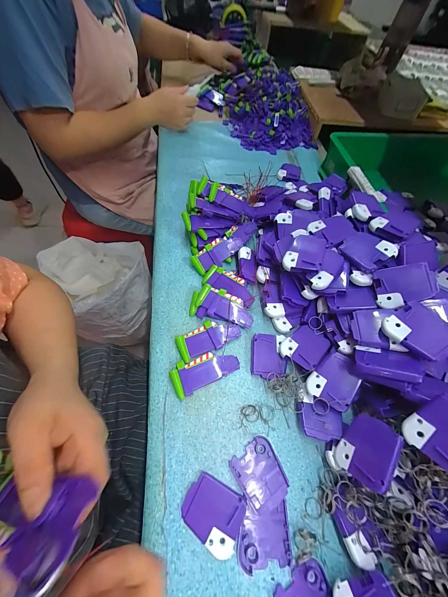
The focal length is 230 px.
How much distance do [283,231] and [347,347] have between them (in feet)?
0.617

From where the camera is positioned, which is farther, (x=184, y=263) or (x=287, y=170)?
(x=287, y=170)

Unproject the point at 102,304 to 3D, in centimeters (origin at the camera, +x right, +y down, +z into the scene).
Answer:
(-36.1, 1.9, 68.6)

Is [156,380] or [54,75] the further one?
[54,75]

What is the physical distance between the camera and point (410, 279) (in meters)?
0.283

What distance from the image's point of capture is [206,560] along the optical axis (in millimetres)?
227

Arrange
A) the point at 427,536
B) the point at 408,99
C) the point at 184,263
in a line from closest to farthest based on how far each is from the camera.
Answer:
the point at 427,536, the point at 184,263, the point at 408,99

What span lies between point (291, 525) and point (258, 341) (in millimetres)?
200

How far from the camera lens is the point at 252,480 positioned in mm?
258

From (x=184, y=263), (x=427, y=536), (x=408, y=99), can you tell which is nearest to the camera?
(x=427, y=536)

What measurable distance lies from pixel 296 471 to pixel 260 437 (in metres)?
0.053

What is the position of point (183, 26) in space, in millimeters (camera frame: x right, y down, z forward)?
(-125, -834, 710)

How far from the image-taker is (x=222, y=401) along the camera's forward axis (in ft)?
0.983

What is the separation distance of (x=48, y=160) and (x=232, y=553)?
893 mm

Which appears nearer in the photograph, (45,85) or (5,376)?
(5,376)

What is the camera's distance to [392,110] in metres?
0.587

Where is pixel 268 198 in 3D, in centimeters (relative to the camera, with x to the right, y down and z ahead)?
(8.9, -20.0, 46.1)

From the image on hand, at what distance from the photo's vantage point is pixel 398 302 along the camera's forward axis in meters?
0.286

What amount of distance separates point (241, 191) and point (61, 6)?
1.583ft

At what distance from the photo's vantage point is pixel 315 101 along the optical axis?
60.8 cm

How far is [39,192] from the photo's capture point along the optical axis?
1334 mm

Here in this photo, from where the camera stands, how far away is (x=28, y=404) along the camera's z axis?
193 mm

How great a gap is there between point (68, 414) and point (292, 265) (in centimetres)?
29.7
